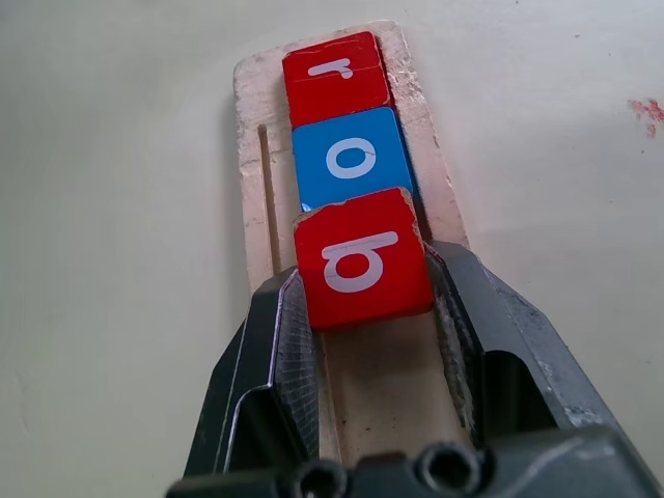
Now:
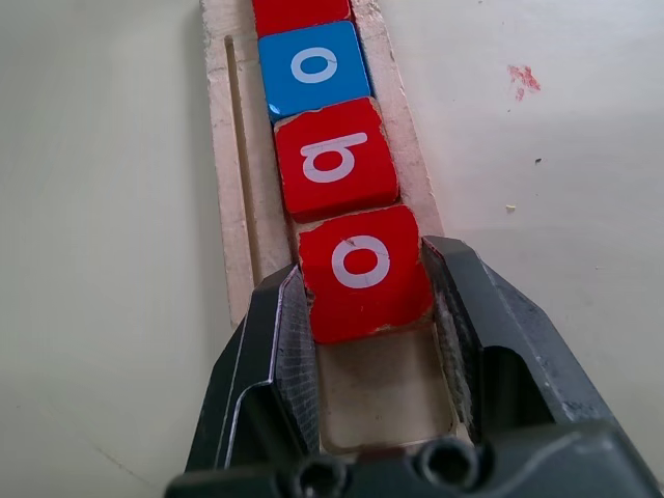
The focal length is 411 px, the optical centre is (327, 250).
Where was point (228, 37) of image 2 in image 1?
[262, 127]
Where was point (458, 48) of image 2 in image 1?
[507, 120]
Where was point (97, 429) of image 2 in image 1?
out of view
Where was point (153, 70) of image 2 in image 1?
[184, 163]
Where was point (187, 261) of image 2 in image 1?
hidden
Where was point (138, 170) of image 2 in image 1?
[174, 274]
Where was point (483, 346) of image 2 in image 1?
on the gripper
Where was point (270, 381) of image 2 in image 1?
on the gripper
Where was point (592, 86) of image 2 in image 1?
out of view
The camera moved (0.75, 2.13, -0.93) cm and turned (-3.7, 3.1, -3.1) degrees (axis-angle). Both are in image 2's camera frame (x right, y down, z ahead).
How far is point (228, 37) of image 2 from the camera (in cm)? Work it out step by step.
In image 1: (262, 127)
Lens distortion: small
With the camera's turn undone = (262, 127) rotated by (3.7, -3.1, 3.1) degrees = (245, 92)
Parallax in y = 92 - 37 = 55 px
Pixels from centre = 92 - 250 = -158 px
Depth = (focal length * move down - pixels from centre * move ahead) / parallax = (411 * 2.13 - (-158) * (-0.93)) / 55 = (875.43 - 146.94) / 55 = 728.49 / 55 = 13.2 cm
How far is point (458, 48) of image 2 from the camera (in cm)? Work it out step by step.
In image 1: (507, 120)
Lens distortion: small
With the camera's turn undone = (507, 120) rotated by (3.7, -3.1, 3.1) degrees = (492, 103)
Parallax in y = 103 - 48 = 55 px
Pixels from centre = 103 - 250 = -147 px
Depth = (focal length * move down - pixels from centre * move ahead) / parallax = (411 * 2.13 - (-147) * (-0.93)) / 55 = (875.43 - 136.71) / 55 = 738.72 / 55 = 13.4 cm
